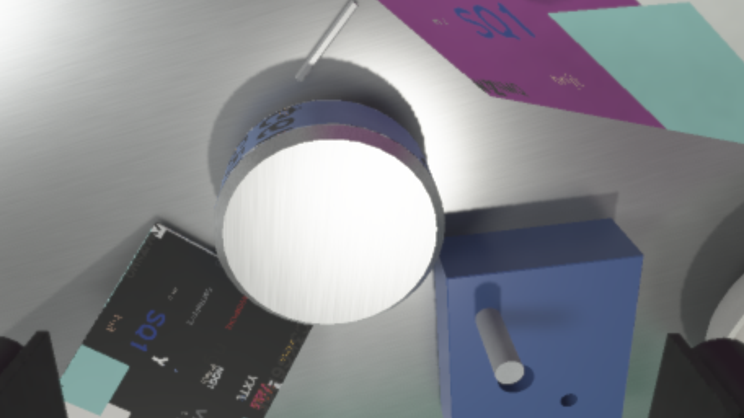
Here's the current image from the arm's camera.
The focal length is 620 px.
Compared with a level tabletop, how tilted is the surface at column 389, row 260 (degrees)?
about 0 degrees
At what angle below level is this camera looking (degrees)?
about 61 degrees
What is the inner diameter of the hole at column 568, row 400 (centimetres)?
about 0.8 centimetres
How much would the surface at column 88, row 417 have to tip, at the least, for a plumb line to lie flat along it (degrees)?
about 58 degrees
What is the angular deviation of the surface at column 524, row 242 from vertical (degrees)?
about 0 degrees
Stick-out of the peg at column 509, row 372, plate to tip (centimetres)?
about 3.1 centimetres
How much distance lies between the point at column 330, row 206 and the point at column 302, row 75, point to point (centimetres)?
about 5.0 centimetres
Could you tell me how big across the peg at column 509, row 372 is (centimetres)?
about 1.1 centimetres
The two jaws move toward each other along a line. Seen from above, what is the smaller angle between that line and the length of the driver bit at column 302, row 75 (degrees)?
about 53 degrees
